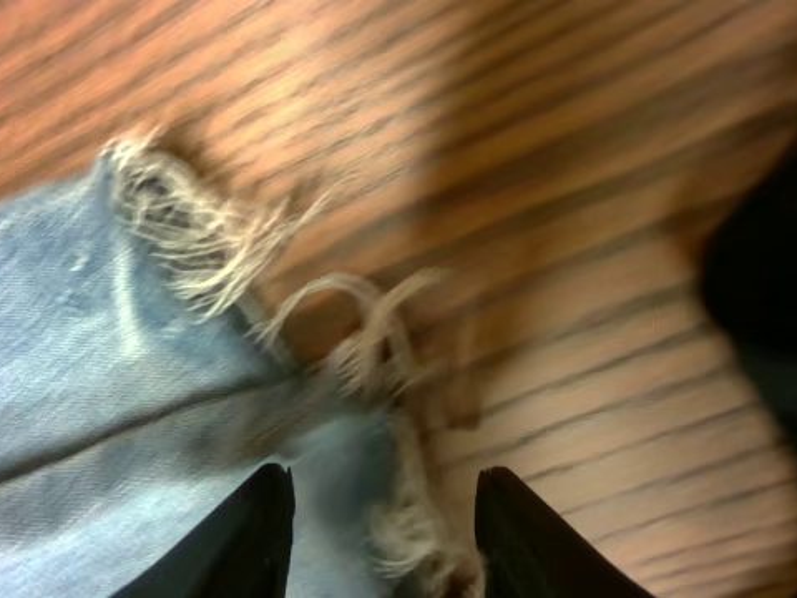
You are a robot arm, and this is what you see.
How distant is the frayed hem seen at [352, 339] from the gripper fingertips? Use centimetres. 2.8 centimetres
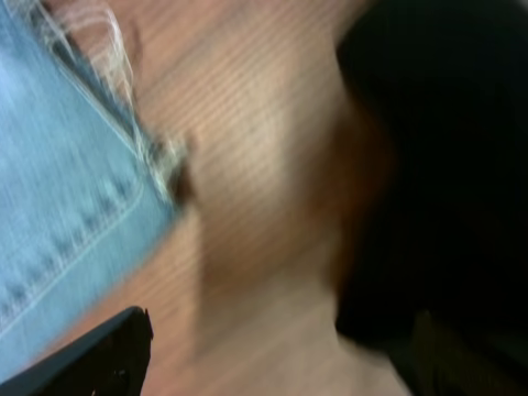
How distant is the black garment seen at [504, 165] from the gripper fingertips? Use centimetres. 9.0 centimetres
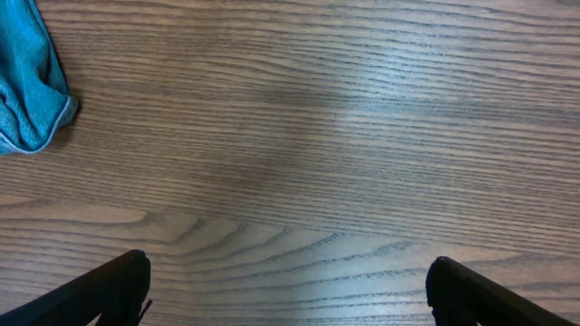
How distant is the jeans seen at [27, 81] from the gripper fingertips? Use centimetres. 20.1 centimetres
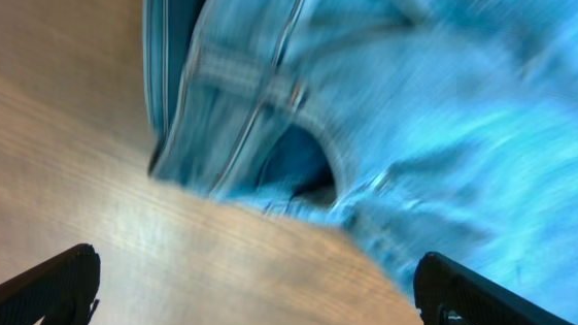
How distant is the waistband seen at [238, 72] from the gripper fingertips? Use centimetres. 12.5 centimetres
